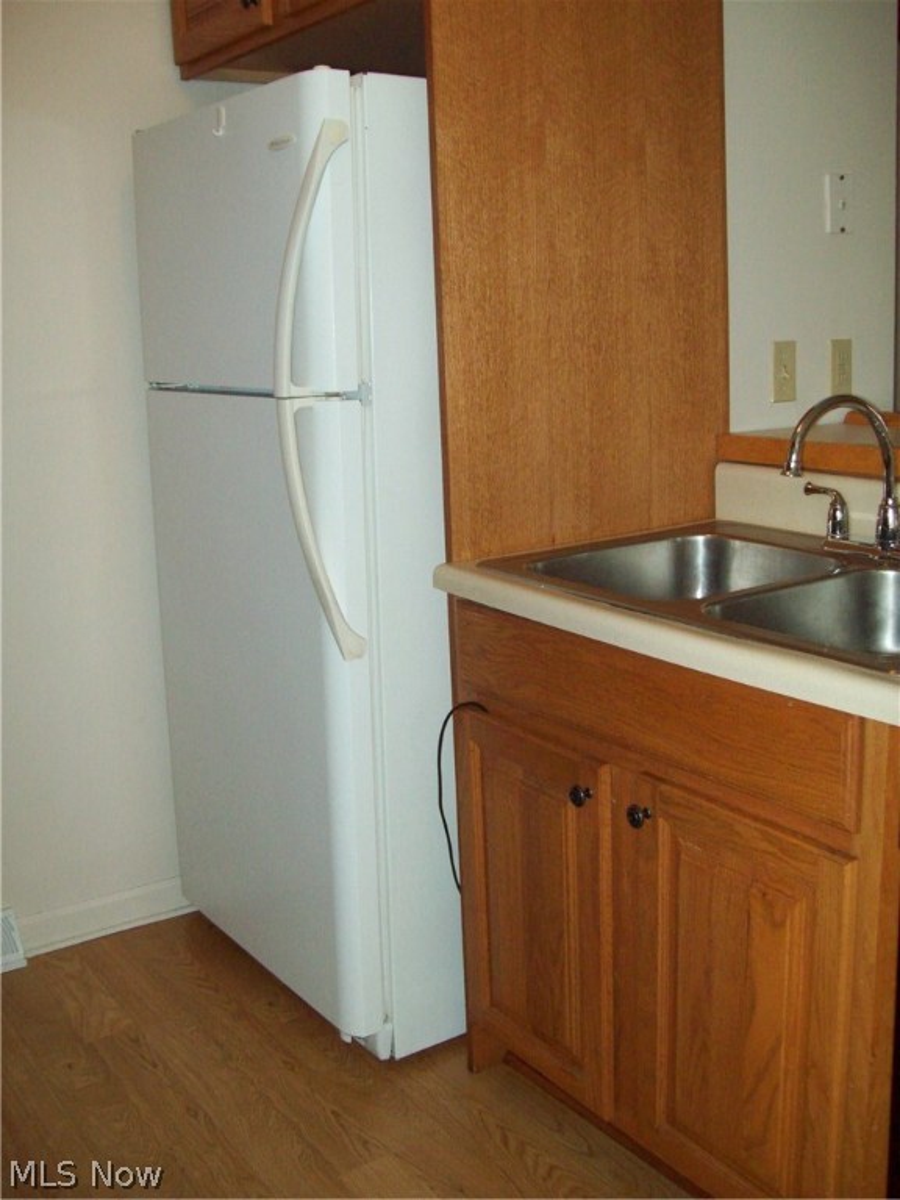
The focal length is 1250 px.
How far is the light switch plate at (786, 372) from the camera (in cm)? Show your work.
Opposite edges: (784, 340), (784, 403)
Actual size ~ 12.1 cm
Size in pixels = 403 - 340 = 63 px
Distance = focal length * actual size / size in pixels = 1250 * 12.1 / 63 = 240.1 cm
